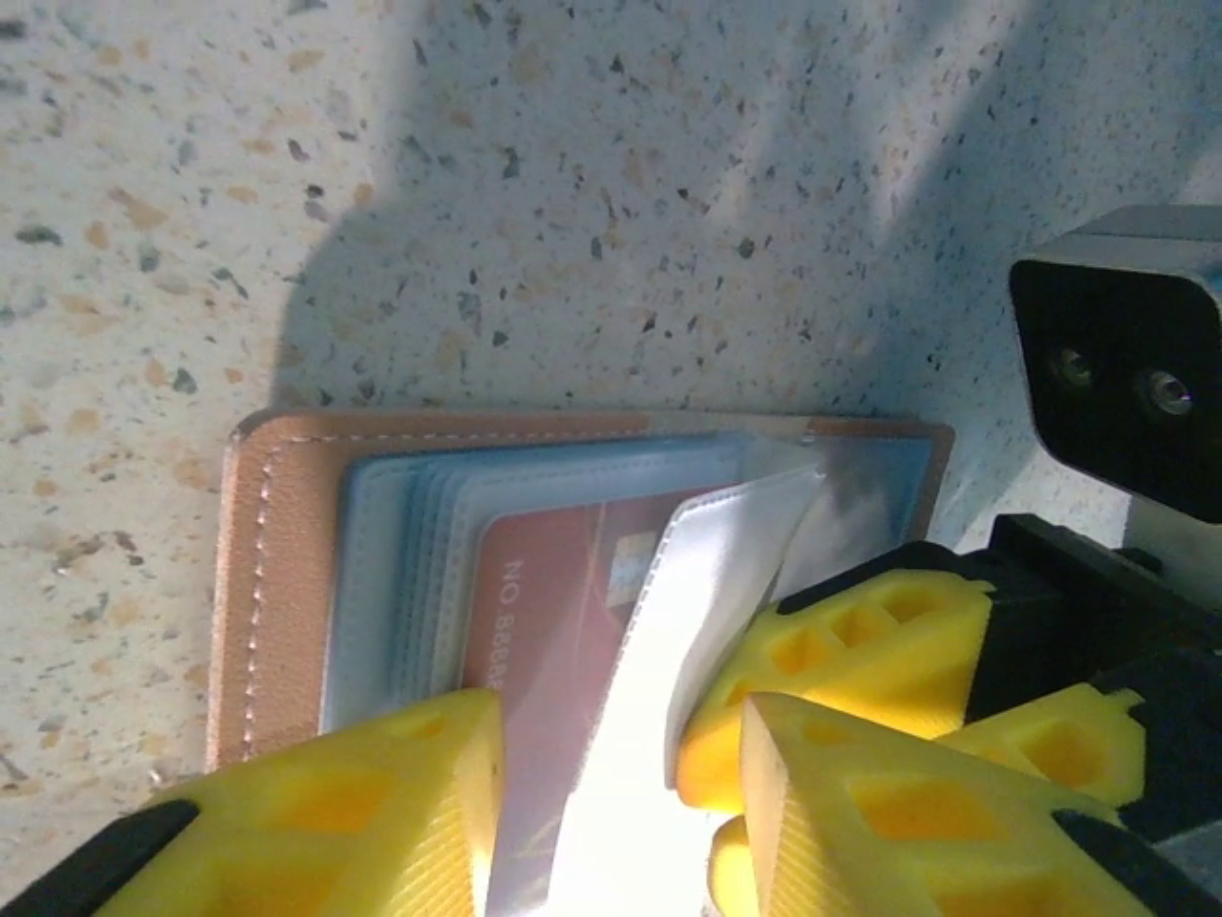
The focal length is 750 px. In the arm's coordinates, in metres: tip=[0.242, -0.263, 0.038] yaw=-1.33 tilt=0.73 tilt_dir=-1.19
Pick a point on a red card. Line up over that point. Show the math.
Red card: at (545, 629)
Spot straight below the gripper: (543, 668)
Error right in the image ≈ 0.000 m
Error up in the image ≈ 0.006 m
Image right, in the arm's axes = (cos(yaw), sin(yaw)) = (cos(-1.33), sin(-1.33)) = (0.238, -0.971)
Image up, in the arm's axes = (-sin(yaw), cos(yaw)) = (0.971, 0.238)
Move = error right · image right + error up · image up = 0.000 · (0.238, -0.971) + 0.006 · (0.971, 0.238) = (0.006, 0.001) m
Goal = tip + move = (0.242, -0.263) + (0.006, 0.001) = (0.248, -0.262) m
Length of the move = √(0.006² + 0.001²) = 0.006 m
Lined up before the move (within 0.02 m)? 0.006 < 0.02, so yes
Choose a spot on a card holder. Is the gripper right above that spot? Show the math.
Card holder: at (241, 574)
Spot straight below the gripper: (543, 668)
Error right in the image ≈ -0.033 m
Error up in the image ≈ 0.024 m
Image right, in the arm's axes = (cos(yaw), sin(yaw)) = (cos(-1.33), sin(-1.33)) = (0.238, -0.971)
Image up, in the arm's axes = (-sin(yaw), cos(yaw)) = (0.971, 0.238)
Move = error right · image right + error up · image up = -0.033 · (0.238, -0.971) + 0.024 · (0.971, 0.238) = (0.015, 0.038) m
Goal = tip + move = (0.242, -0.263) + (0.015, 0.038) = (0.257, -0.225) m
Length of the move = √(0.015² + 0.038²) = 0.041 m
Lined up (within 0.02 m)? 0.041 ≥ 0.02, so no
